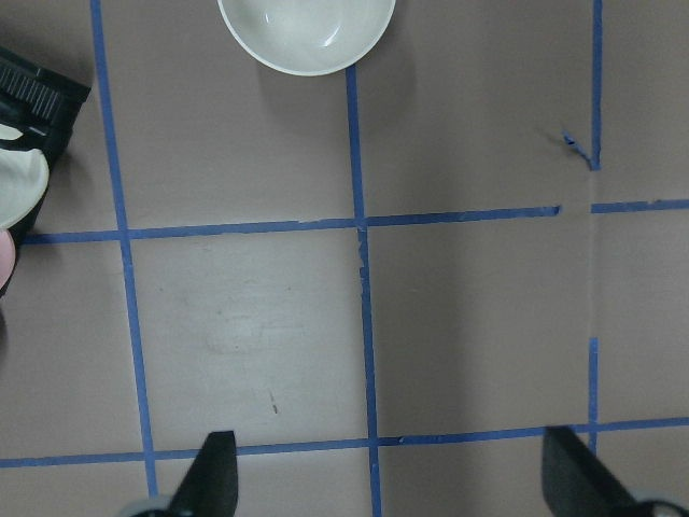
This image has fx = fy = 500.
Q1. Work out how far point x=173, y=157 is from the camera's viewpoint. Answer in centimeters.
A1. 49.4cm.

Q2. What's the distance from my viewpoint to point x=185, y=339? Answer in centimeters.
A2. 52.0cm.

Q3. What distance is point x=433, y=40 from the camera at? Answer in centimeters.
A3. 48.6cm.

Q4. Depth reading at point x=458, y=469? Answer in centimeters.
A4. 54.7cm.

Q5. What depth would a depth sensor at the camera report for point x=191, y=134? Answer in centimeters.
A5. 49.2cm.

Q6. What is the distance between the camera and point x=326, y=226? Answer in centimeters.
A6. 50.8cm.

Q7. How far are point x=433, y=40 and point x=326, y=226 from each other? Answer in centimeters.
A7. 20.9cm.

